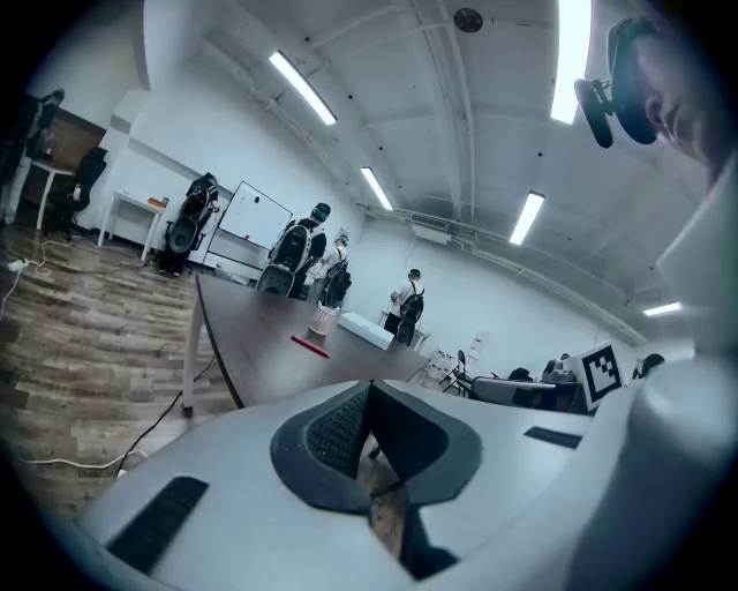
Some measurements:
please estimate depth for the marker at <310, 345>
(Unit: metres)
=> Approximately 0.547 m.
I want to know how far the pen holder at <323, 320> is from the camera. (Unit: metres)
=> Roughly 0.715 m.
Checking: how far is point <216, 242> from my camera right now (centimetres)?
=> The depth is 237.1 cm.
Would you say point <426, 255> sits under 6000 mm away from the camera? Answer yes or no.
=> Yes
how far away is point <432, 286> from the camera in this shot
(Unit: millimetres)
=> It's 4206 mm away.
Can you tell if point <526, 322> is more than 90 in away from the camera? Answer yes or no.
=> Yes
